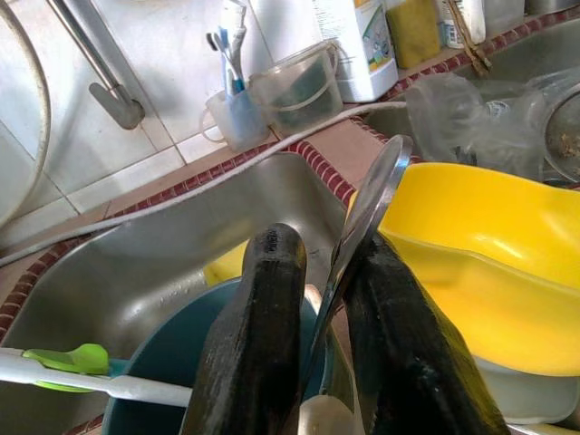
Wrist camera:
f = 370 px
Compare the depth of the point at (72, 41) and the point at (410, 243). Which is farther?

The point at (72, 41)

Compare the depth of the point at (569, 358) and the point at (213, 224). Which is farther?

The point at (213, 224)

Compare the depth of the point at (565, 245) and the point at (379, 238). Which is farther?

The point at (565, 245)

What is the Euclidean distance between the point at (213, 224) and the point at (569, 358)?

0.462 metres

I want to know how far the point at (565, 105) is from the camera.

0.480 metres

